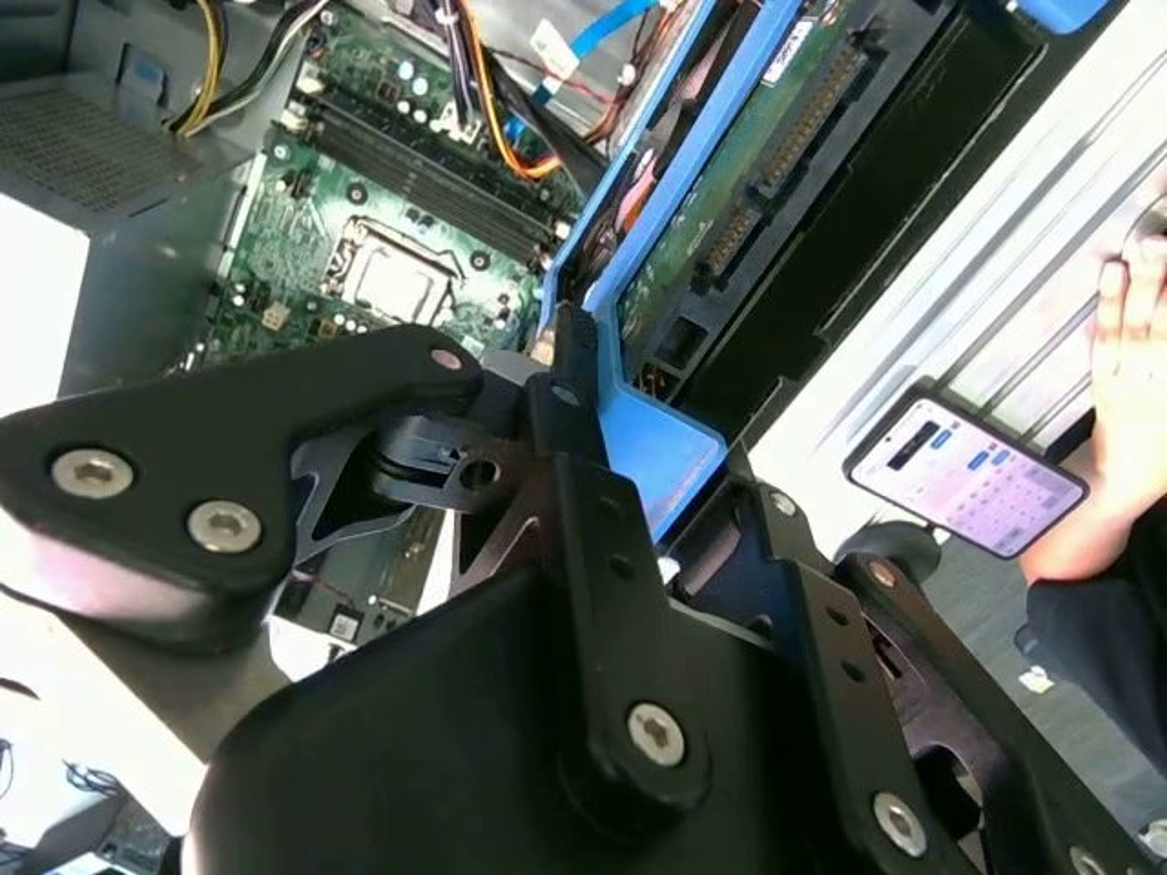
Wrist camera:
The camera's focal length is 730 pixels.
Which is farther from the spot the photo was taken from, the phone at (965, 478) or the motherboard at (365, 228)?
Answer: The phone.
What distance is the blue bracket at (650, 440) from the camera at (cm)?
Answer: 13.3 cm.
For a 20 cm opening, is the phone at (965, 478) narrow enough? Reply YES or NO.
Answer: YES.
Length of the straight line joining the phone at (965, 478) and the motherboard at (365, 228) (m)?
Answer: 0.417 m.
